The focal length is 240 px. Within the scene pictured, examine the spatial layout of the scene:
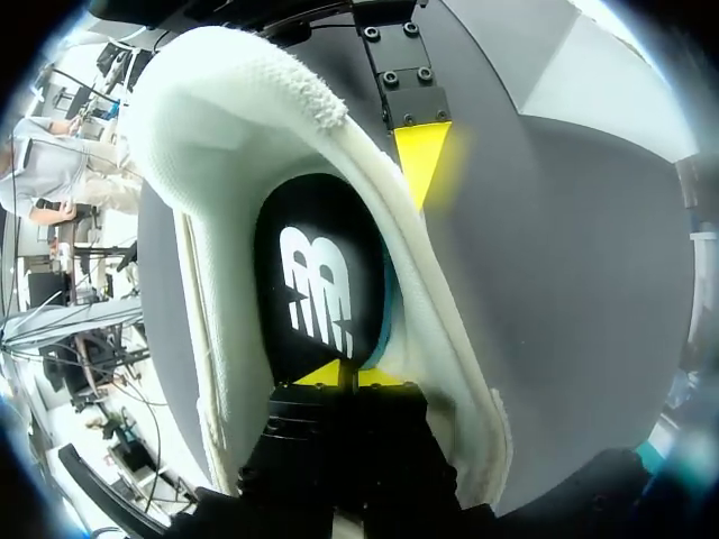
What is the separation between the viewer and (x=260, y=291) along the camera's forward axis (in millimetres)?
116

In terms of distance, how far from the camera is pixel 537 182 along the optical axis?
0.099m

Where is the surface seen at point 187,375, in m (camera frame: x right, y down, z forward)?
(-0.166, 0.104, 0.180)

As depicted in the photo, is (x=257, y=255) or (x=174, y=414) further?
(x=174, y=414)

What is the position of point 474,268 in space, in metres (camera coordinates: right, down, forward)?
(0.065, -0.002, 0.114)

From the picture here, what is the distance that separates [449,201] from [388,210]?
0.223 feet

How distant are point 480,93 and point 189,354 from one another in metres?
0.312

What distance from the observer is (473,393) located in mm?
68

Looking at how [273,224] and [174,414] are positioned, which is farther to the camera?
[174,414]

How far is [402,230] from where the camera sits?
6.7 centimetres

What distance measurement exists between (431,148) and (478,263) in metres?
0.072

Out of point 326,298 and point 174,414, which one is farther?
point 174,414

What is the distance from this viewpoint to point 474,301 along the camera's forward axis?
11.4 centimetres

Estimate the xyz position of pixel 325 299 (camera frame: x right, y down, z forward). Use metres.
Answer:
(-0.012, 0.012, 0.108)

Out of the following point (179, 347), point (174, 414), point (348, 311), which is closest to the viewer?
point (348, 311)

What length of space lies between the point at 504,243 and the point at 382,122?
0.099m

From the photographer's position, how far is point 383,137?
0.401ft

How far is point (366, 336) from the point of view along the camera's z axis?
4.07 inches

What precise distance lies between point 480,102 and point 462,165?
0.052 metres

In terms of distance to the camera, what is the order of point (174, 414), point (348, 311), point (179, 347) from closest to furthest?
1. point (348, 311)
2. point (179, 347)
3. point (174, 414)

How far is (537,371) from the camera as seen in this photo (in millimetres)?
103

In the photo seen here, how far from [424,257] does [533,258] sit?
8.7 cm

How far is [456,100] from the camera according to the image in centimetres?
10.8
